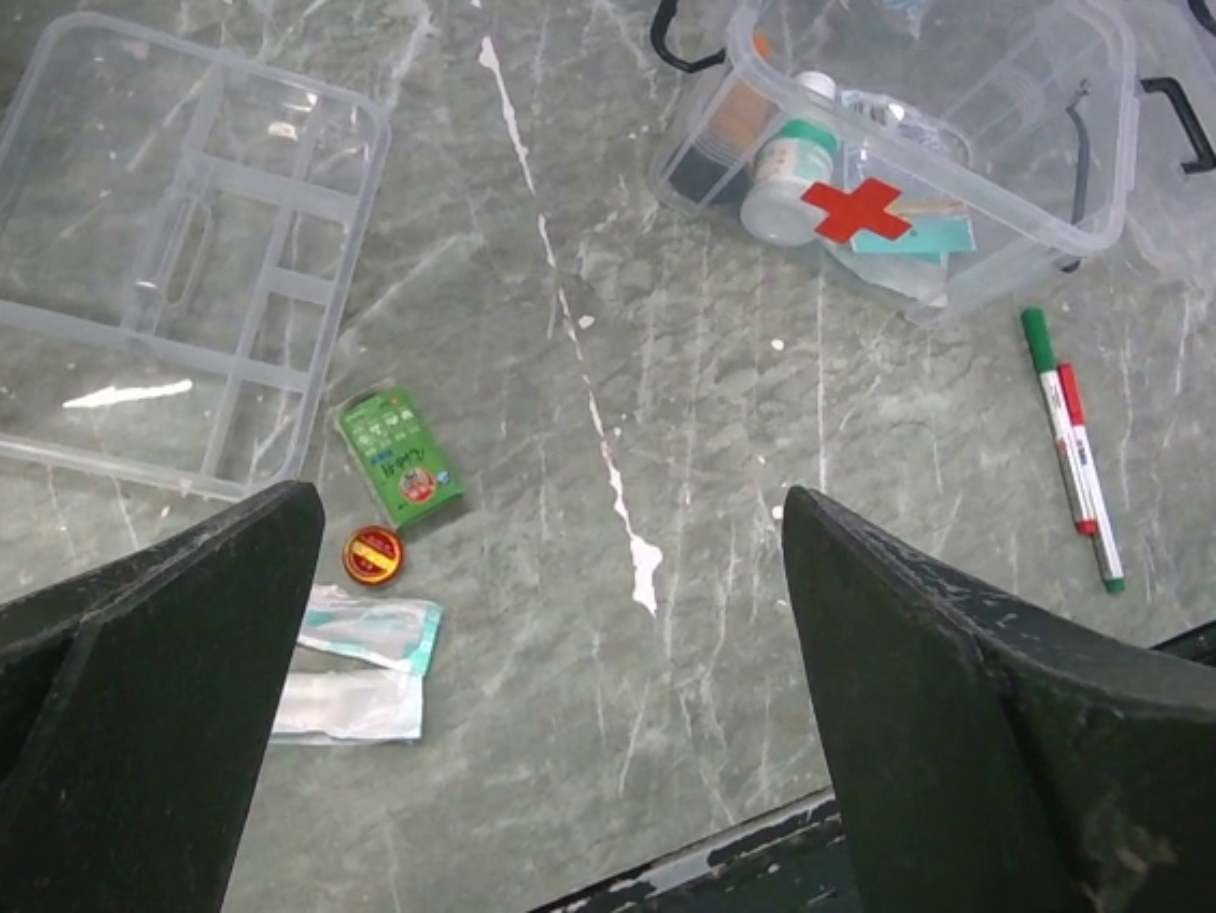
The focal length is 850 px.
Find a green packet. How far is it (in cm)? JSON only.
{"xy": [405, 466], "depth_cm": 37.1}
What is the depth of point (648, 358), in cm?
44.6
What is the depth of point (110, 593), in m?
0.091
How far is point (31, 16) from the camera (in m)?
0.400
